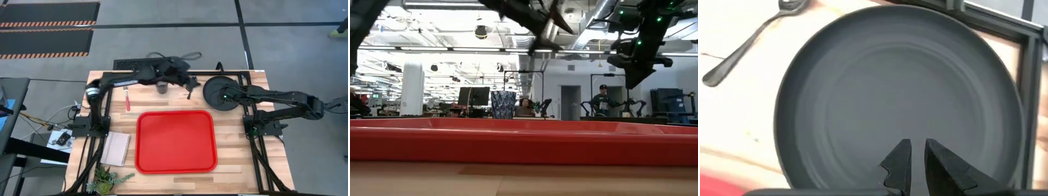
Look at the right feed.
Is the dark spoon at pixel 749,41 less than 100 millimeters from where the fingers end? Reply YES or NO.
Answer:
NO
